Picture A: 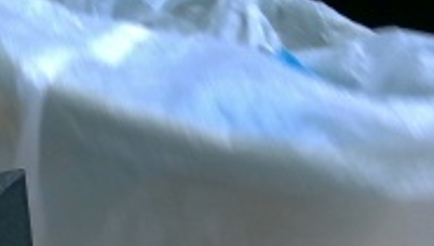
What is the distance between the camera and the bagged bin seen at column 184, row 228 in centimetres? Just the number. 14.5
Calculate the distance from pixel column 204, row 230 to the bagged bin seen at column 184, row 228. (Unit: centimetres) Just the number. 0.6
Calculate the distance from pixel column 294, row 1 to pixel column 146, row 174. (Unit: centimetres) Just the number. 18.2
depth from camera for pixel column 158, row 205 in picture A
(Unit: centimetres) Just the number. 13.9
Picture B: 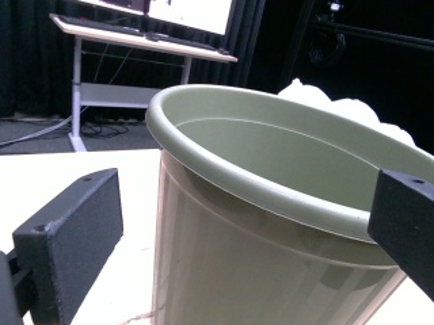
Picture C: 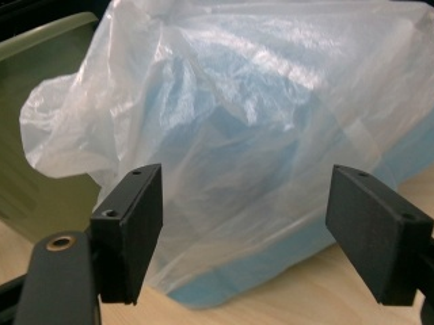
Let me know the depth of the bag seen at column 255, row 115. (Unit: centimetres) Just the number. 14.0
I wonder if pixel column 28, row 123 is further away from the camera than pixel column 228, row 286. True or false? false
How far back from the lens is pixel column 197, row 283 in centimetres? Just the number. 18.7
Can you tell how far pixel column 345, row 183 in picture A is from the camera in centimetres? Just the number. 13.4
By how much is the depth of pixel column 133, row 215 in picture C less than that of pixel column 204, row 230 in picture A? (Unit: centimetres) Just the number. 7.3
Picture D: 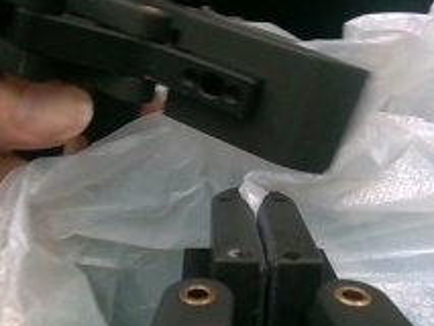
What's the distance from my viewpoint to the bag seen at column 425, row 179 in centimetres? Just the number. 16.7
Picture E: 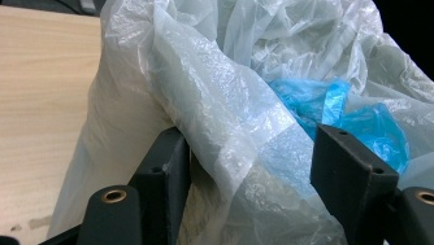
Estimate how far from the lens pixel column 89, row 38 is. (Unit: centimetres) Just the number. 41.4
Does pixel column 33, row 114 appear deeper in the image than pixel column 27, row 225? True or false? true
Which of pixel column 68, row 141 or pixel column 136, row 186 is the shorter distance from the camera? pixel column 136, row 186
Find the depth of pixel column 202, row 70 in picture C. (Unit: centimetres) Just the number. 14.1
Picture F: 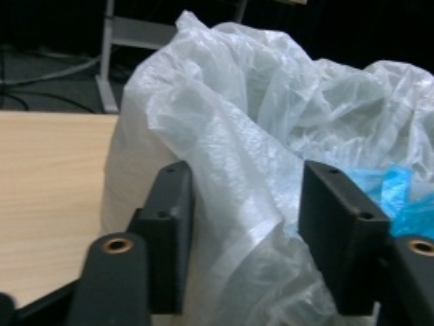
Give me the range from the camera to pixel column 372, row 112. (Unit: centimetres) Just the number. 22.4
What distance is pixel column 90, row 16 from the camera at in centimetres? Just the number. 216.6
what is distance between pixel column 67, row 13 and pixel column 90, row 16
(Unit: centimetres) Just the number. 12.9
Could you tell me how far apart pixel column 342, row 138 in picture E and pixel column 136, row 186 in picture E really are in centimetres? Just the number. 6.1
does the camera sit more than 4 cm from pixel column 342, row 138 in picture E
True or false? true
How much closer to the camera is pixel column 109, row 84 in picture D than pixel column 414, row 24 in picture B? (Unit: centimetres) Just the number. 119.0
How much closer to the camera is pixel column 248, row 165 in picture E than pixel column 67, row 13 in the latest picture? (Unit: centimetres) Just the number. 203.3
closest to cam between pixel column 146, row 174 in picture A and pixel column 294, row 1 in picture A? pixel column 146, row 174 in picture A
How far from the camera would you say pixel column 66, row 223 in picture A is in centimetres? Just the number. 14.1
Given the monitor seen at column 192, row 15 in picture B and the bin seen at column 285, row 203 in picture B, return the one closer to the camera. bin
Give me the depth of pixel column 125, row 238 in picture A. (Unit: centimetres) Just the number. 14.5
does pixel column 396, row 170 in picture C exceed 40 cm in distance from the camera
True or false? false
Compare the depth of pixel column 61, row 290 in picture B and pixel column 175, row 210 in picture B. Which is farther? pixel column 175, row 210 in picture B
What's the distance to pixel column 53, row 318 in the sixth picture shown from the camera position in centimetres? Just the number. 6.1
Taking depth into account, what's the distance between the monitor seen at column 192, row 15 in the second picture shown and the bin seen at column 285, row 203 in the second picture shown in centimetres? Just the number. 226.0
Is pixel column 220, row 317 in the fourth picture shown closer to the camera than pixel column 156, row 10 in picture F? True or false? true
